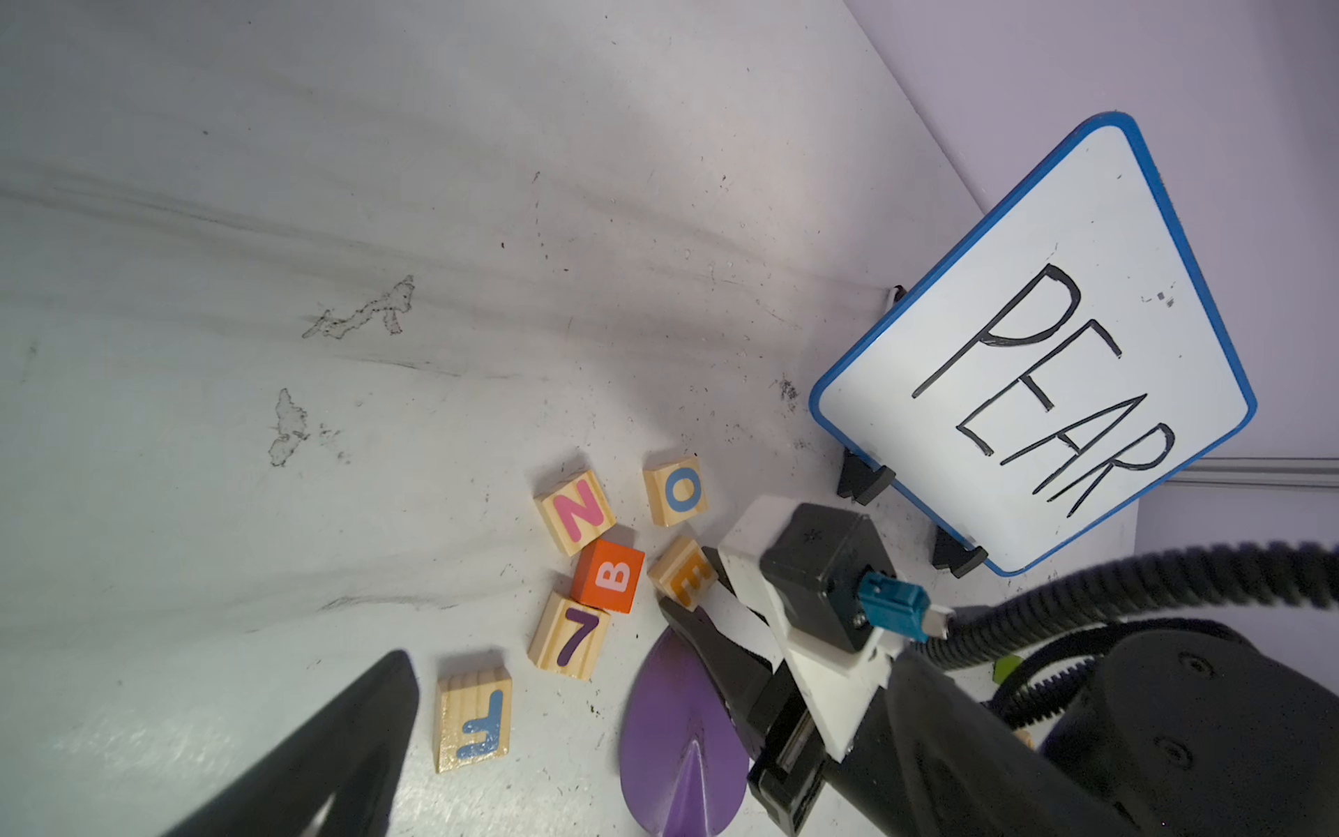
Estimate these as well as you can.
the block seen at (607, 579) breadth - 0.032 m.
